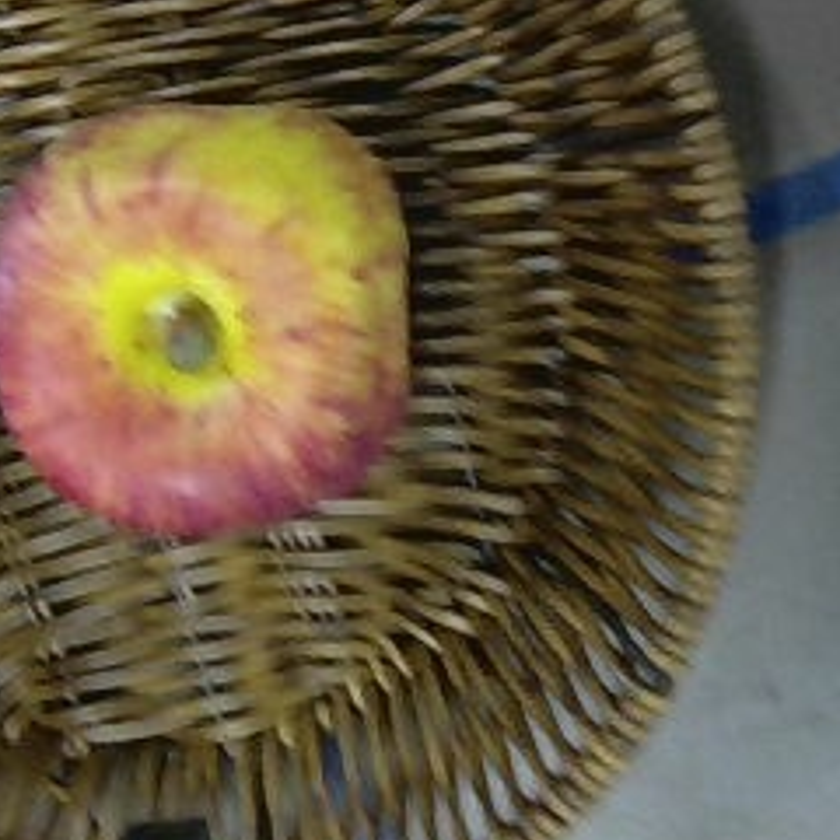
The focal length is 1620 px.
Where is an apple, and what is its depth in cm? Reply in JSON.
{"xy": [197, 316], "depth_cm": 23.5}
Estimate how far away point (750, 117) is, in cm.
29.0
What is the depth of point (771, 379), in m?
0.299
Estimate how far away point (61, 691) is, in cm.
31.9
